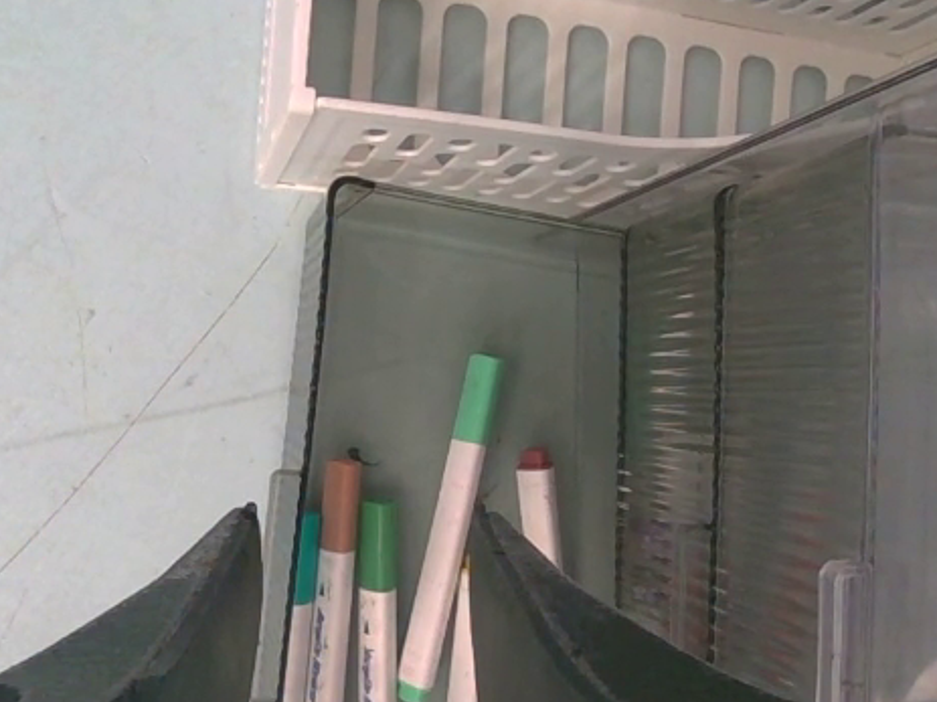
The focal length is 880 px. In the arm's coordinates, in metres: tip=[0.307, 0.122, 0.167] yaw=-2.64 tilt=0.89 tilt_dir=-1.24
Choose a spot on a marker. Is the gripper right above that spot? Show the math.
Marker: pixel (434, 593)
Spot straight below the gripper: (270, 468)
Gap right in the image ≈ 0.055 m
Gap up in the image ≈ -0.044 m
Image right, in the arm's axes = (cos(yaw), sin(yaw)) = (cos(-2.64), sin(-2.64)) = (-0.877, -0.481)
Image up, in the arm's axes = (-sin(yaw), cos(yaw)) = (0.481, -0.877)
Move = gap right · image right + gap up · image up = 0.055 · (-0.877, -0.481) + (-0.044) · (0.481, -0.877) = (-0.069, 0.012) m
Goal = tip + move = (0.307, 0.122) + (-0.069, 0.012) = (0.238, 0.134) m
Length of the move = √((-0.069)² + 0.012²) = 0.070 m
Lined up (within 0.02 m)? 0.070 ≥ 0.02, so no
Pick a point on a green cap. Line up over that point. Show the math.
Green cap: pixel (482, 365)
Spot straight below the gripper: (270, 468)
Gap right in the image ≈ 0.071 m
Gap up in the image ≈ 0.035 m
Image right, in the arm's axes = (cos(yaw), sin(yaw)) = (cos(-2.64), sin(-2.64)) = (-0.877, -0.481)
Image up, in the arm's axes = (-sin(yaw), cos(yaw)) = (0.481, -0.877)
Move = gap right · image right + gap up · image up = 0.071 · (-0.877, -0.481) + 0.035 · (0.481, -0.877) = (-0.045, -0.065) m
Goal = tip + move = (0.307, 0.122) + (-0.045, -0.065) = (0.262, 0.057) m
Length of the move = √((-0.045)² + (-0.065)²) = 0.079 m
Already lined up (within 0.02 m)? 0.079 ≥ 0.02, so no
